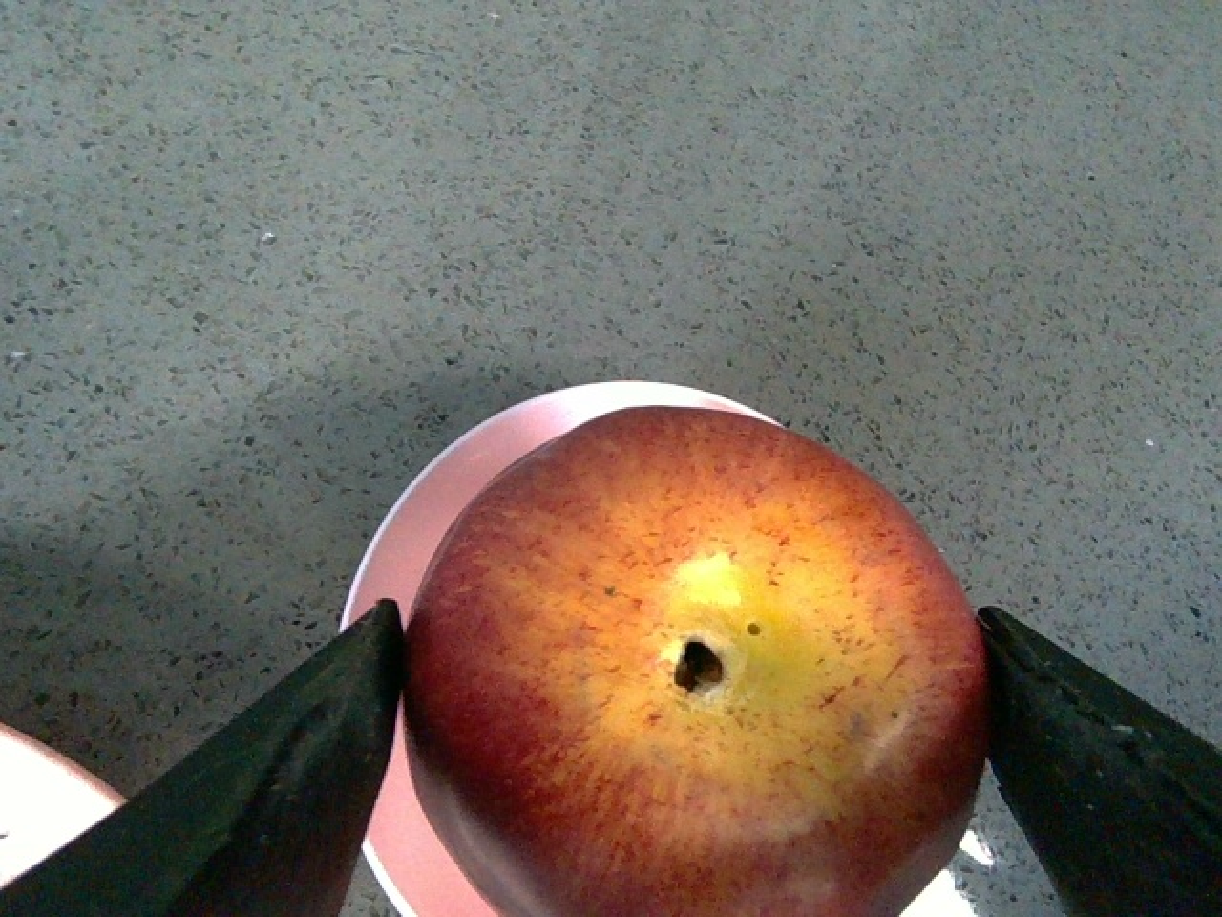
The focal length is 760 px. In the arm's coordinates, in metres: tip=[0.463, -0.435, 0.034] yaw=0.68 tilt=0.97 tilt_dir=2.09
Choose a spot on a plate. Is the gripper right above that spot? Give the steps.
Plate: at (52, 801)
Where the gripper would land: (676, 630)
Gap right in the picture ≈ -0.088 m
Gap up in the picture ≈ -0.021 m
Picture right, in the arm's axes = (cos(yaw), sin(yaw)) = (cos(0.68), sin(0.68)) = (0.778, 0.629)
Picture up, in the arm's axes = (-sin(yaw), cos(yaw)) = (-0.629, 0.778)
Move = gap right * picture right + gap up * picture up = -0.088 * (0.778, 0.629) + (-0.021) * (-0.629, 0.778) = (-0.055, -0.072) m
Target = tip + move = (0.463, -0.435) + (-0.055, -0.072) = (0.408, -0.507) m
Distance to move = sqrt((-0.055)^2 + (-0.072)^2) = 0.091 m
Lined up (within 0.02 m)? 0.091 >= 0.02, so no
